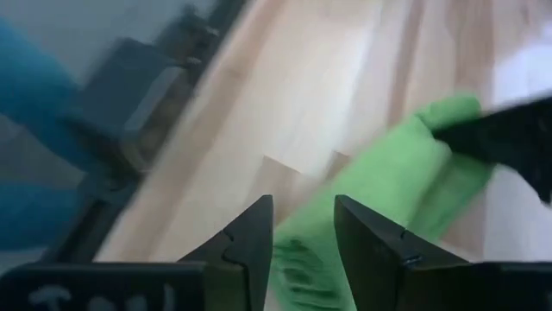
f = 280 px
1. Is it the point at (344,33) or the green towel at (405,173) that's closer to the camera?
The green towel at (405,173).
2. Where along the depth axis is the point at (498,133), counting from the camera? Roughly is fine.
7 inches.
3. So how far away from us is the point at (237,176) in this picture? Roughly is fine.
7 inches.
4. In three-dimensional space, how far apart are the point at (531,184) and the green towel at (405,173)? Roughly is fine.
3 inches.
